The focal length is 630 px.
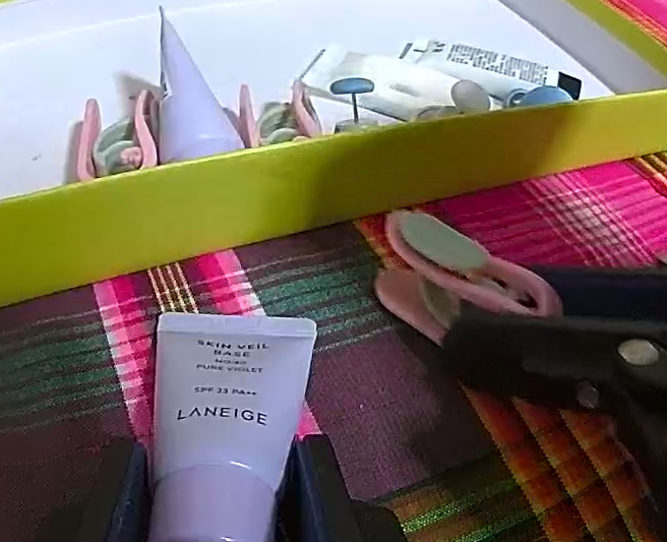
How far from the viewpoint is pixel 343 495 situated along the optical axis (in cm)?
10.0

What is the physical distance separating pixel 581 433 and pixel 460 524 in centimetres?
4.1

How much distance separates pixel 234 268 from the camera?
0.547 feet

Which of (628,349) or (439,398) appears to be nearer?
(628,349)

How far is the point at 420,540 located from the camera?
0.403ft

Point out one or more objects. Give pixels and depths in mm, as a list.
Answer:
- yellow-green box (303, 191): 165 mm
- lavender tube (227, 440): 112 mm

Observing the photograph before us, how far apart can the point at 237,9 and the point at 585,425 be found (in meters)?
0.224

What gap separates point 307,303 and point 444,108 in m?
0.094

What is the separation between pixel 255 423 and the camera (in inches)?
4.63

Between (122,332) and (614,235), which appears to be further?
(614,235)

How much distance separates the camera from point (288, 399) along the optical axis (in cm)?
12.6

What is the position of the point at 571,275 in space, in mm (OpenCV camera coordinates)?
(58, 1, 145)

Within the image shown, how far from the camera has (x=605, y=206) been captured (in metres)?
0.209

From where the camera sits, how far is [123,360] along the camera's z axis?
0.467 feet

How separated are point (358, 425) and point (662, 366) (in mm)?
69

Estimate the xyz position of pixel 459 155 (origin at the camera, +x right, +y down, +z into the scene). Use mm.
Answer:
(38, -34, 182)

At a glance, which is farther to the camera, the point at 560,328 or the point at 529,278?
the point at 529,278

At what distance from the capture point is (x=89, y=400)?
13.4 centimetres
